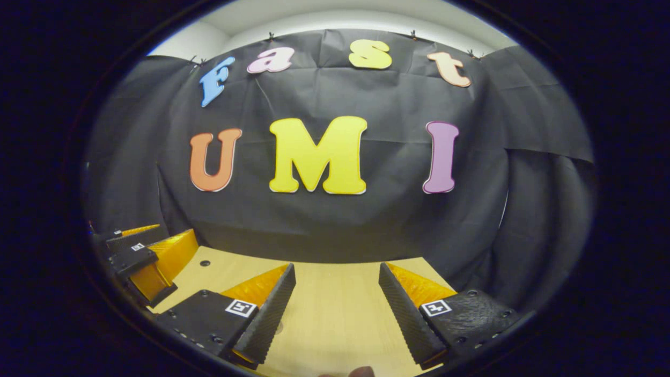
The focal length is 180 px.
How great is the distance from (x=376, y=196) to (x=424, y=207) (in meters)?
0.19

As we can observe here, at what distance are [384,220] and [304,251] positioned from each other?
1.068ft

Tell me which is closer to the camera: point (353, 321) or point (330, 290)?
point (353, 321)

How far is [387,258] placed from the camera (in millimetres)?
624

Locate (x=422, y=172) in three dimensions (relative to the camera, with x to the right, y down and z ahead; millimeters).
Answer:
(301, -68, 557)

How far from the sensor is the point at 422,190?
1.852 ft

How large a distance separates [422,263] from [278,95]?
3.134ft

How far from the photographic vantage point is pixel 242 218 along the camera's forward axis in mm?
621

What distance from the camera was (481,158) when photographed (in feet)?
1.79

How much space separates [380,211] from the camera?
0.58m

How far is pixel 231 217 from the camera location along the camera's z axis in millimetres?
624

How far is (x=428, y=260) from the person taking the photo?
61.7 centimetres

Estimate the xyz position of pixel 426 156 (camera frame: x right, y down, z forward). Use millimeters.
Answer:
(317, -134, 553)

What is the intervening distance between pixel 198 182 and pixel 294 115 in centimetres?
54.2

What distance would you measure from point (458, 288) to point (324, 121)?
1106 millimetres

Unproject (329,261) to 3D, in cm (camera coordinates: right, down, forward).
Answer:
(-2.3, 32.0, 63.7)

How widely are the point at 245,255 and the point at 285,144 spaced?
56.3 centimetres

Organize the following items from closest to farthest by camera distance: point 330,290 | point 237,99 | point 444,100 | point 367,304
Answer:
1. point 367,304
2. point 330,290
3. point 444,100
4. point 237,99

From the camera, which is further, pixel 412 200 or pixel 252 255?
pixel 252 255

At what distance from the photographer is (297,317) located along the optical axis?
34.5 centimetres

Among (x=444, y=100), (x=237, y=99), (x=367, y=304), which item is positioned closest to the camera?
(x=367, y=304)

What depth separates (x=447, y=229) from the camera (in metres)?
0.59

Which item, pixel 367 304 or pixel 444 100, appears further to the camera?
pixel 444 100
